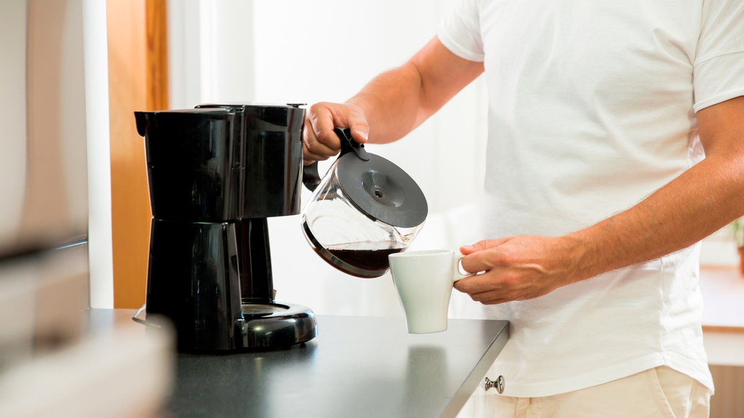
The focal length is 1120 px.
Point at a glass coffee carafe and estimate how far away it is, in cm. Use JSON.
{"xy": [361, 210], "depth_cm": 130.8}
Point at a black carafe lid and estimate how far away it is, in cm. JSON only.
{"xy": [379, 186], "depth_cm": 137.0}
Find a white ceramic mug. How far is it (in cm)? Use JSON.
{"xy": [425, 287], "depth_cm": 132.0}
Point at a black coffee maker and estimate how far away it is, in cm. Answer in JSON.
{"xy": [222, 222], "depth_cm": 131.6}
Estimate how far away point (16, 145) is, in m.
1.453
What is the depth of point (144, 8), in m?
1.800
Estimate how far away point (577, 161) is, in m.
1.555
